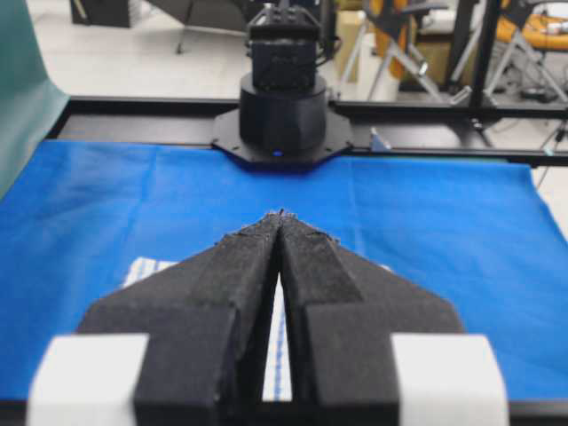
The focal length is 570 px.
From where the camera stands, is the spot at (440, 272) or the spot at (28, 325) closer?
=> the spot at (28, 325)
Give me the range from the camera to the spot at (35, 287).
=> 10.3cm
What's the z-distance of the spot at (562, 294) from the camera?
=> 9.8cm
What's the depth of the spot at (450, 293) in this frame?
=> 11.7cm
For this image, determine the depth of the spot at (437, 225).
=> 69.0cm
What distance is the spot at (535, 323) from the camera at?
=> 8.9cm
